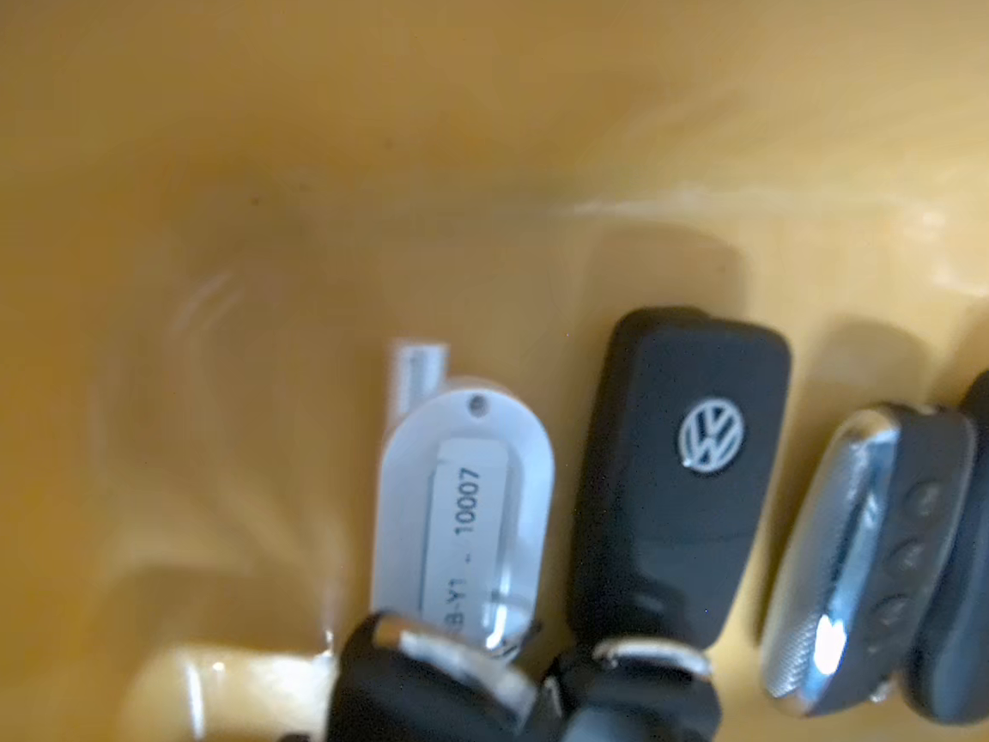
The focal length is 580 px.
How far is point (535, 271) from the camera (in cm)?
8.9
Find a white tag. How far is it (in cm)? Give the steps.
Position in the image: (473, 465)
Opposite edges: (456, 633), (473, 438)
Size in pixels = sqrt((473 - 456)^2 + (633 - 438)^2) = 196 px
Physical size: about 3.0 cm
Depth = focal length * physical size / size in pixels = 580 * 3.0 / 196 = 8.9 cm
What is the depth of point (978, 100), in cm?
10.0
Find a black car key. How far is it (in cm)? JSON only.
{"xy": [696, 376], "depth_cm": 8.8}
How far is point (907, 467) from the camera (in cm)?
9.8
